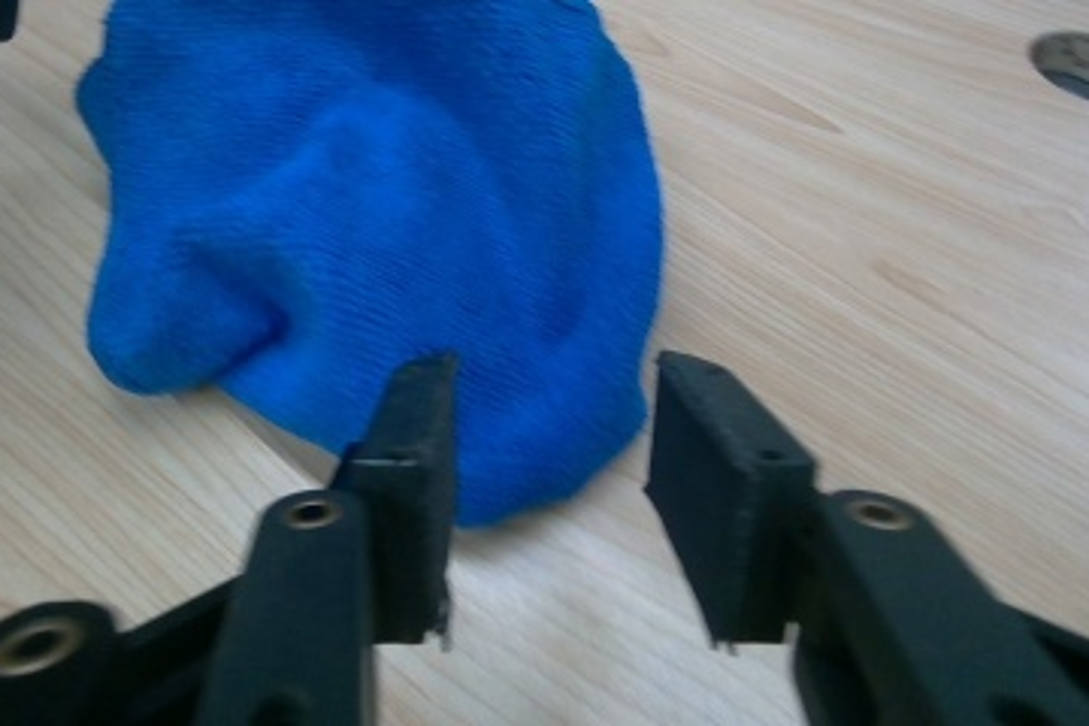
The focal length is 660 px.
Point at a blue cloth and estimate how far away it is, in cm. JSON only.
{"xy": [382, 183], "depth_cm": 15.5}
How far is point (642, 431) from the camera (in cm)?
17.1
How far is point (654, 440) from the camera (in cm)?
10.3
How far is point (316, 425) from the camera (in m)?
0.15
